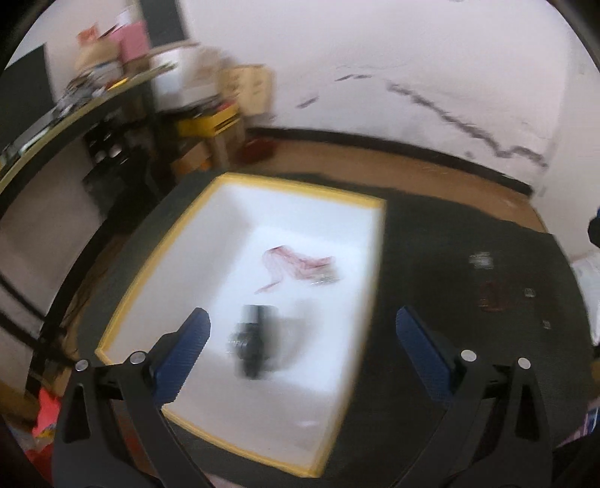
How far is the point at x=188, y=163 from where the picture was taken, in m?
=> Around 0.97 metres.
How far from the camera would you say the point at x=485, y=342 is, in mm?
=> Estimated at 239 millimetres.
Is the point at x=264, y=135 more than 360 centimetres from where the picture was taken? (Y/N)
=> N
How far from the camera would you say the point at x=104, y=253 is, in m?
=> Somewhere near 0.91 metres.
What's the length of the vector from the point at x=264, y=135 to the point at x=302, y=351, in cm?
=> I'd say 164 centimetres.
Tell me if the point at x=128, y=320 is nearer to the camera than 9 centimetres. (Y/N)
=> N
